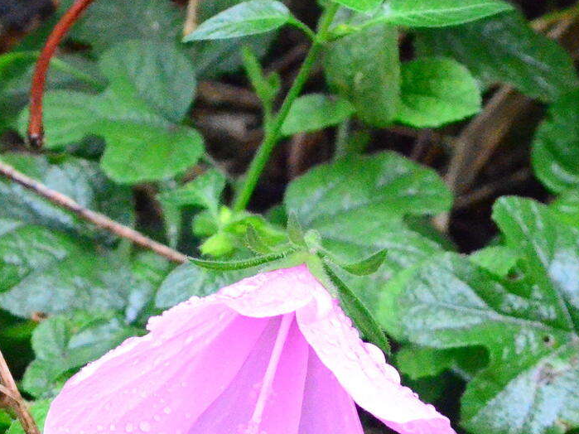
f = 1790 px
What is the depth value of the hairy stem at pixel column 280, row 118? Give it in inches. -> 15.8in.
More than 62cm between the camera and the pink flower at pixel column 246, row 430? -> No.
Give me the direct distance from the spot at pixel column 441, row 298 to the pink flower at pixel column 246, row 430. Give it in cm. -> 8.7cm.
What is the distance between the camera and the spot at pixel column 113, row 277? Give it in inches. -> 17.0in.
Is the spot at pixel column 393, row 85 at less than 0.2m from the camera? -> No.
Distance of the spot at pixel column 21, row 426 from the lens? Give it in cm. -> 37.1cm.
